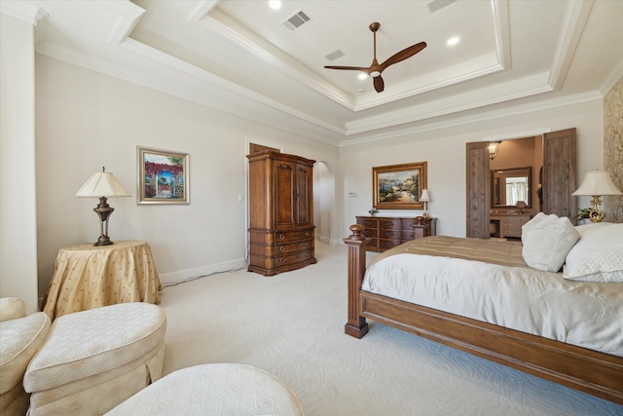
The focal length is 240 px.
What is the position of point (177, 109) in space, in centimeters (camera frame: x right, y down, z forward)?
(-195, -143, 357)

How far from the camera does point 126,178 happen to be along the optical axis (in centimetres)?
311

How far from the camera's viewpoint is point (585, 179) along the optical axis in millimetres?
2902

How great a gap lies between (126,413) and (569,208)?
575 centimetres

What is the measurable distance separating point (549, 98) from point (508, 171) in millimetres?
3523

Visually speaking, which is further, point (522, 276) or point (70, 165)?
point (70, 165)

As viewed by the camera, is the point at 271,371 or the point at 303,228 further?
the point at 303,228

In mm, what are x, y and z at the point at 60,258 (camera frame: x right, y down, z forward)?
(-2303, 465, 2248)

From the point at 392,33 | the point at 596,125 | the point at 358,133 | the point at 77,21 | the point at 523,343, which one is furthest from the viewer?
the point at 358,133

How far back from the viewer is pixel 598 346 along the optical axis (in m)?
1.22

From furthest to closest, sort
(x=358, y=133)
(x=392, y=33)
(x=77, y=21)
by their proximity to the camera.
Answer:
1. (x=358, y=133)
2. (x=392, y=33)
3. (x=77, y=21)

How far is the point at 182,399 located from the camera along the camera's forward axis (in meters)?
0.85

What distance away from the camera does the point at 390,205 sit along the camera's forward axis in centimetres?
592

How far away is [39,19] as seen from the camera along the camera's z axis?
87.2 inches

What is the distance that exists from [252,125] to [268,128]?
0.37 meters

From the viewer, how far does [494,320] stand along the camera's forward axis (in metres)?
1.49

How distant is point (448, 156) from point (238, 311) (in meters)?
4.99

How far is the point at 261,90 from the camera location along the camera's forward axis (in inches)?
157

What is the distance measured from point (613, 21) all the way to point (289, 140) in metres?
4.50

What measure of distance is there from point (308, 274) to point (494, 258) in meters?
2.56

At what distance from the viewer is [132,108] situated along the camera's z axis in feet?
10.4

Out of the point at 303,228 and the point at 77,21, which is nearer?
the point at 77,21

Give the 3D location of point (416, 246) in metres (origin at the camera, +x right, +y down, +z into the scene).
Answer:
(1.02, 0.38, 2.38)
